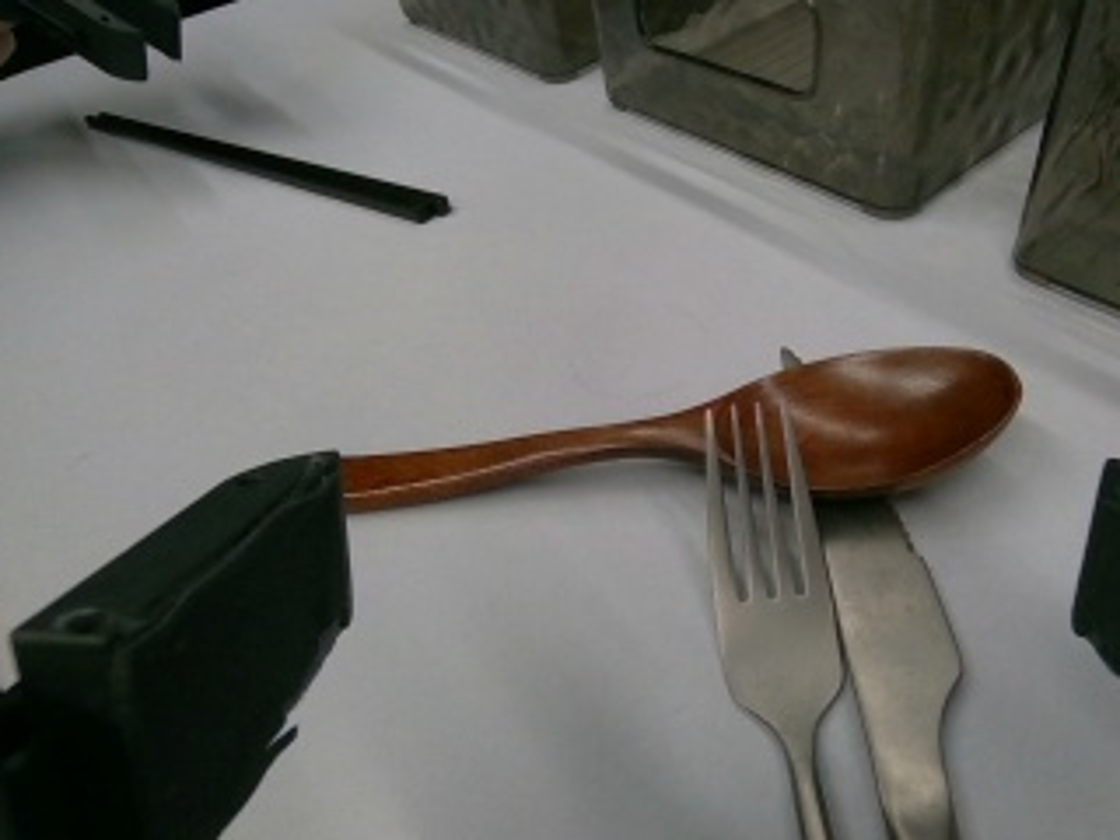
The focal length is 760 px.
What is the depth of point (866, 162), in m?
0.233
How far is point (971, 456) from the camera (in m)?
0.159
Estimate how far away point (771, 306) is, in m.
0.220
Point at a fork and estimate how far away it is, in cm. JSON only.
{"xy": [775, 603], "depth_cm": 15.6}
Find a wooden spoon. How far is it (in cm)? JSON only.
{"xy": [904, 411], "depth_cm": 16.2}
